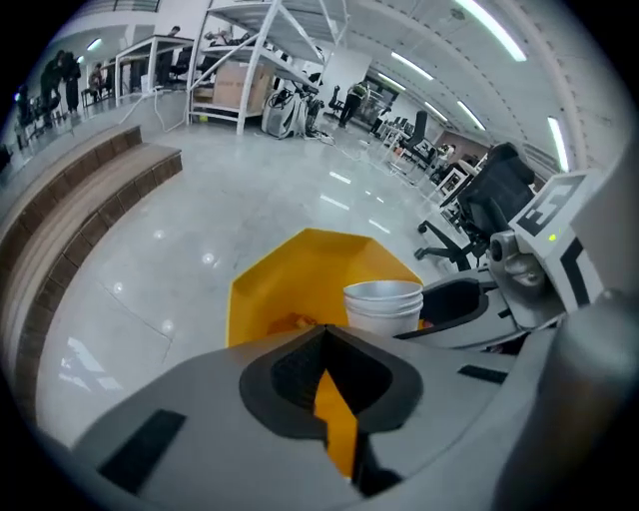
(1) Has the spot at pixel <368, 255> got more than 50 cm of space between it and the camera?
Solution: No
(2) Please tell me whether the spot at pixel <345, 247> or the spot at pixel <354, 303> is farther from the camera.
Solution: The spot at pixel <345, 247>
(3) Find the depth of the spot at pixel <344, 168>.
Solution: Roughly 119.1 cm
(4) What's the depth of the spot at pixel <237, 172> in this frame?
Solution: Roughly 63.5 cm
(5) Let me know the depth of the spot at pixel <453, 248>.
Solution: Roughly 81.0 cm
